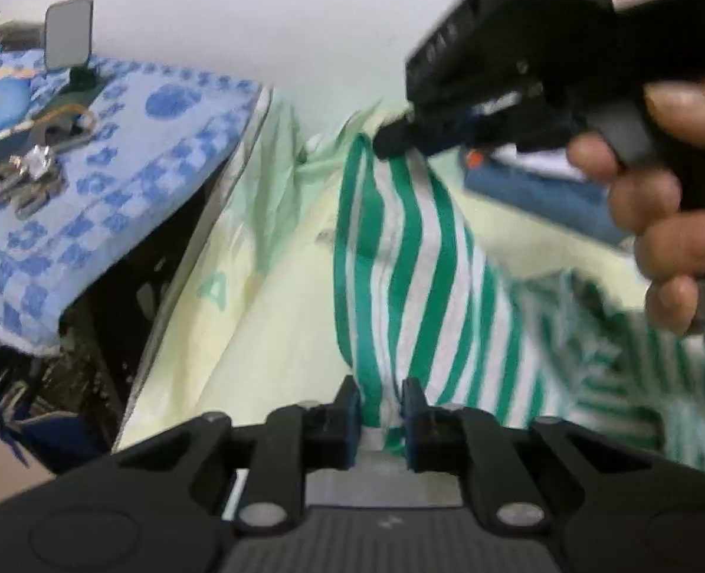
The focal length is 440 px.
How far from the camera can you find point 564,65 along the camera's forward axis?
113 mm

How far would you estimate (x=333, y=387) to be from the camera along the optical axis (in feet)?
0.70

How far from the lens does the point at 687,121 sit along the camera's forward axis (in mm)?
81

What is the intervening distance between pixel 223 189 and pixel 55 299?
0.777 feet

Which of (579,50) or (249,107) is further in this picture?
(249,107)

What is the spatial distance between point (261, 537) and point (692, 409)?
27.0cm

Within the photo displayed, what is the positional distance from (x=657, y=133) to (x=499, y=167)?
0.992 ft

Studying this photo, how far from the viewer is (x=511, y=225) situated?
377 mm

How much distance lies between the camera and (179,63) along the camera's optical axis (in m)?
0.60

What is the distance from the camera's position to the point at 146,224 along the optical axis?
30.7cm

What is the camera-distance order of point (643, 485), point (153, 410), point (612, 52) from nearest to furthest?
point (643, 485)
point (612, 52)
point (153, 410)

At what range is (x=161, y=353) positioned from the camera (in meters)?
0.37

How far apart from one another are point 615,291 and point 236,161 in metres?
0.39

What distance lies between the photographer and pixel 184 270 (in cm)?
40.7

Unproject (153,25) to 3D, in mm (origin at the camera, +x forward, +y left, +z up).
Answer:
(564, 329, 410)

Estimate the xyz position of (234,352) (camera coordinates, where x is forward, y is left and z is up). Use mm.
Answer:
(219, 60, -34)

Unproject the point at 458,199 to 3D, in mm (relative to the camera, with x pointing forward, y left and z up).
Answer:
(388, -95, 79)

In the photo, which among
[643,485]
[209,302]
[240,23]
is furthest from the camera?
[240,23]

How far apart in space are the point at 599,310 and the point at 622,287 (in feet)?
0.42

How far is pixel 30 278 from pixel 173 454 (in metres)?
0.23

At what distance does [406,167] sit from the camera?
20.9 cm

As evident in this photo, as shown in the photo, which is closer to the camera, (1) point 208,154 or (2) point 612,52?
(2) point 612,52

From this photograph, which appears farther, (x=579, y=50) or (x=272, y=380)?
(x=272, y=380)
